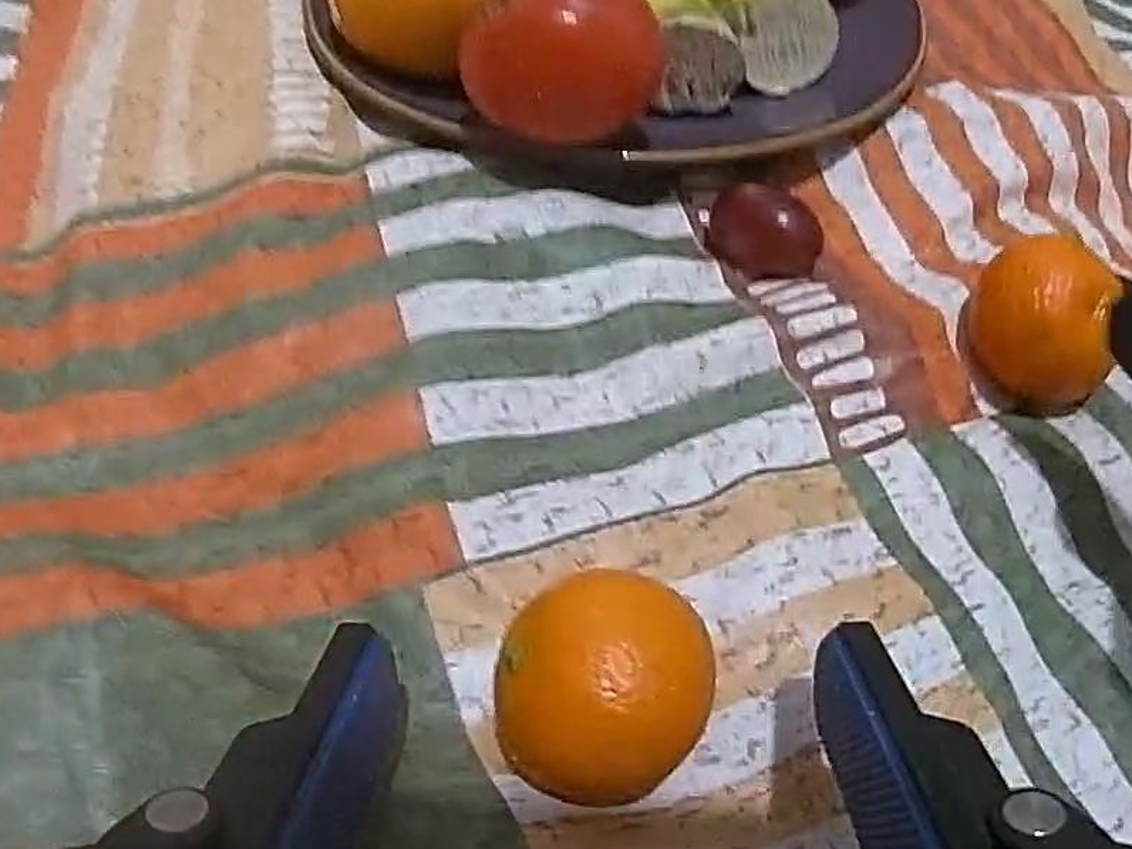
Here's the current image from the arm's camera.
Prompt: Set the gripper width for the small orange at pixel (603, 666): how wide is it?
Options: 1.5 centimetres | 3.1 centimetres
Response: 3.1 centimetres

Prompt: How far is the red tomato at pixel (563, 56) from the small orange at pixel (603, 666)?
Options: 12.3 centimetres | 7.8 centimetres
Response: 12.3 centimetres

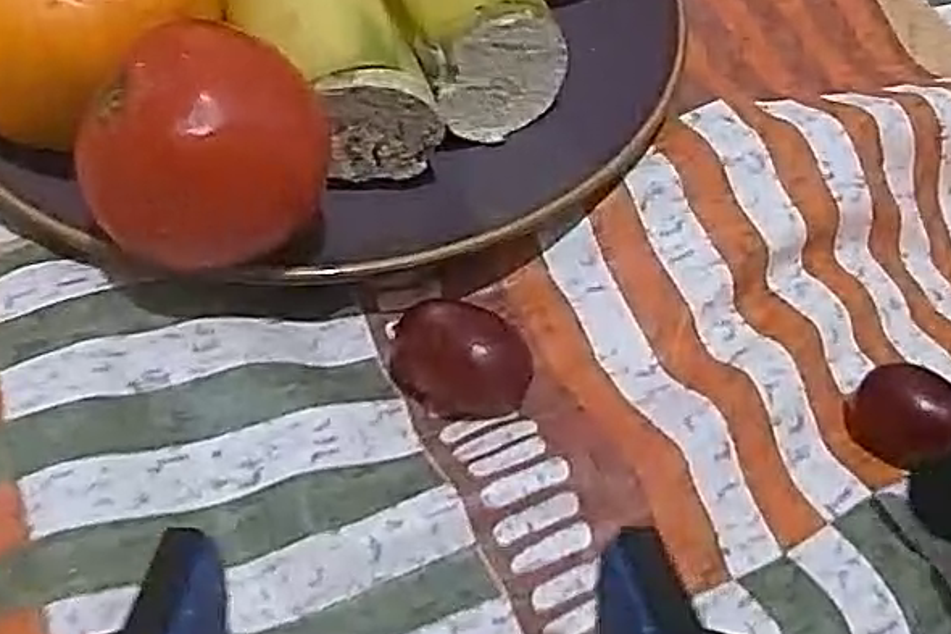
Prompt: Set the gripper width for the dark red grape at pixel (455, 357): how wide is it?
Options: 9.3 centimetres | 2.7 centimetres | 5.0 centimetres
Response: 2.7 centimetres

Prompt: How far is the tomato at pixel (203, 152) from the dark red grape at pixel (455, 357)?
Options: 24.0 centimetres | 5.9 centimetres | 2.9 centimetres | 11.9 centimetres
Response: 5.9 centimetres

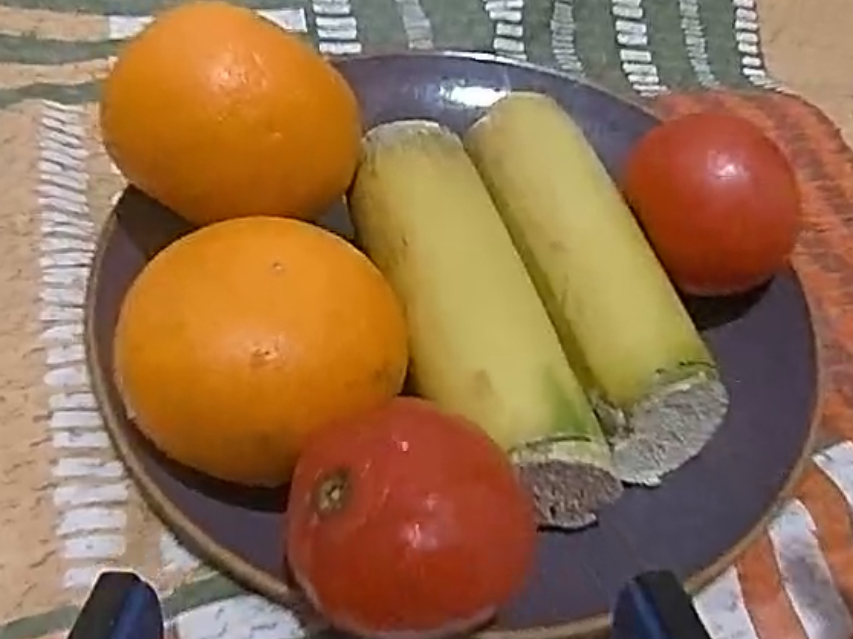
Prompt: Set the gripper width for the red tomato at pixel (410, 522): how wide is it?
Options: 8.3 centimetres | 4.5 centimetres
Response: 4.5 centimetres

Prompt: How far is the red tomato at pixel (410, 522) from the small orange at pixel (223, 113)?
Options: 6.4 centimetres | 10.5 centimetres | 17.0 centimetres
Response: 10.5 centimetres

